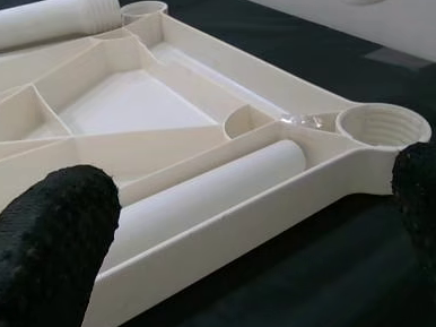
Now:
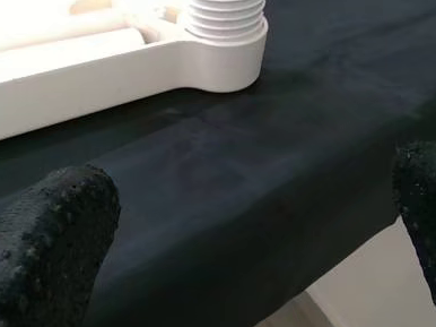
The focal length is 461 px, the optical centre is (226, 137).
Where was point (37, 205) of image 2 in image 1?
on the gripper
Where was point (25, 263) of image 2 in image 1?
on the gripper
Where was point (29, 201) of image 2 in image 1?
on the gripper
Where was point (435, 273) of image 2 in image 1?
on the gripper
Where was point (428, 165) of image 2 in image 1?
on the gripper
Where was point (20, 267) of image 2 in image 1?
on the gripper
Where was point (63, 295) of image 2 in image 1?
on the gripper
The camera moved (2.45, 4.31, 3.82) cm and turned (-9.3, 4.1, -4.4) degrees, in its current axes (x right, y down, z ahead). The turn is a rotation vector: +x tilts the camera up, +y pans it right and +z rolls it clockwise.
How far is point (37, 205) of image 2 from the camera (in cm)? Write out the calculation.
Same point in image 1: it moves with the camera, so can't triangulate
Estimated depth ≈ 7.4 cm
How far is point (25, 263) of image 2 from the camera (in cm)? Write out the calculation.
Same point in image 1: it moves with the camera, so can't triangulate
Estimated depth ≈ 6.2 cm
